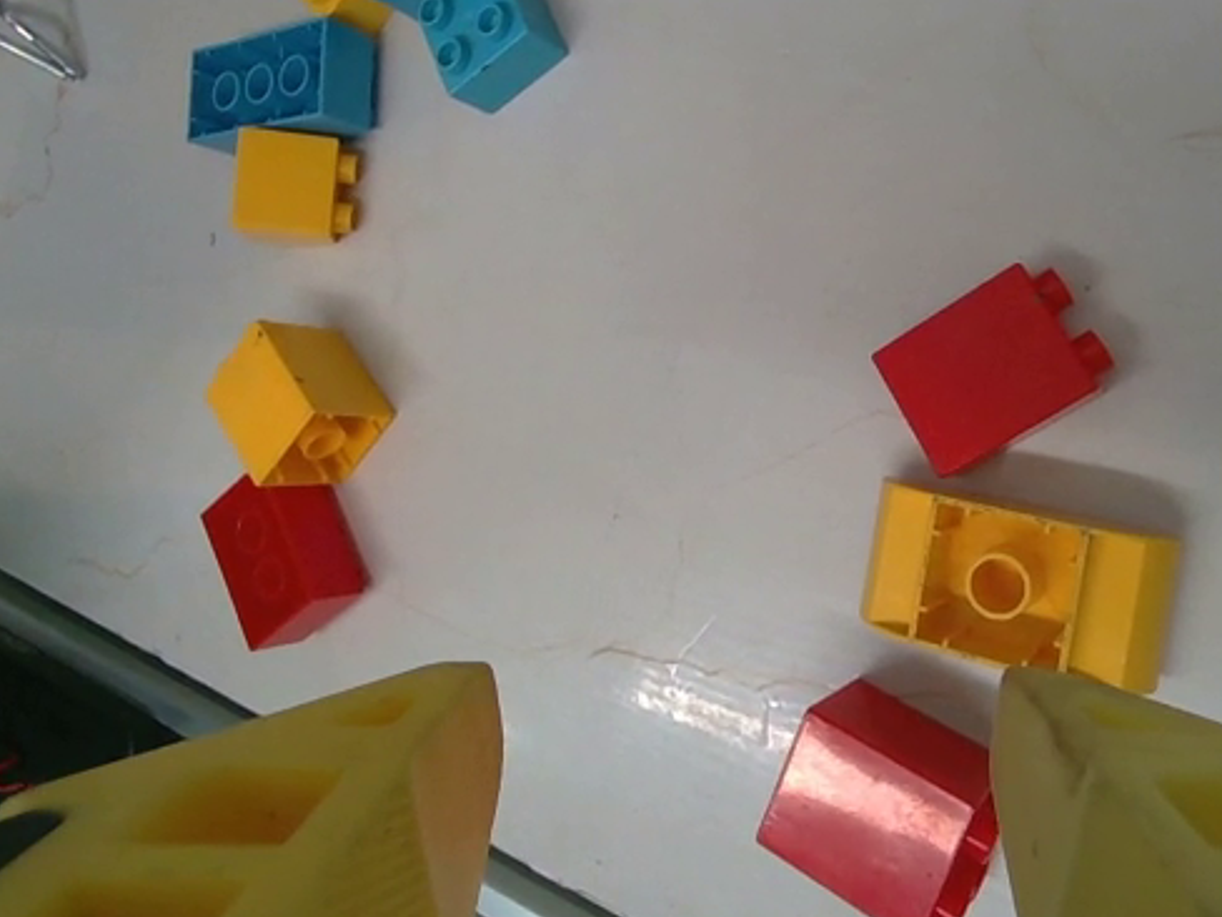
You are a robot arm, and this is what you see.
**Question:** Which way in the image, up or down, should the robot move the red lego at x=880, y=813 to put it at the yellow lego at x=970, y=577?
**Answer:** up

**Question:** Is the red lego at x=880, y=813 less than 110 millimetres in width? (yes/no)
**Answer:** yes

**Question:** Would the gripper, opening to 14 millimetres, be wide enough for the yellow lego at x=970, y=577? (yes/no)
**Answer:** no

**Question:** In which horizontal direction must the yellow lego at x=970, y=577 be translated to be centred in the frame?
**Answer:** left

